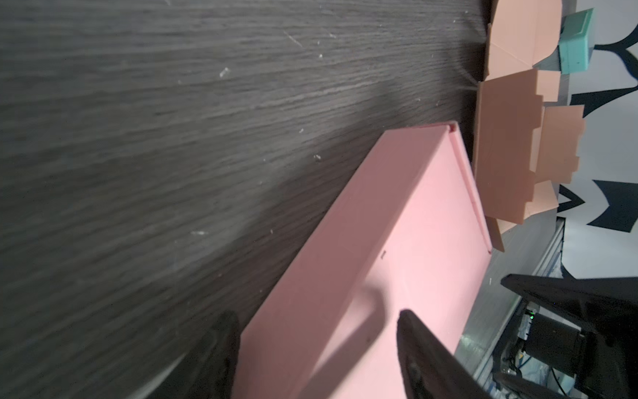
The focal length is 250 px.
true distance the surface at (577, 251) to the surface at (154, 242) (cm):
81.9
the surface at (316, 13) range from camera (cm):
10.8
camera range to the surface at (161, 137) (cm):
8.0
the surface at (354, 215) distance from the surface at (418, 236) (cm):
3.0
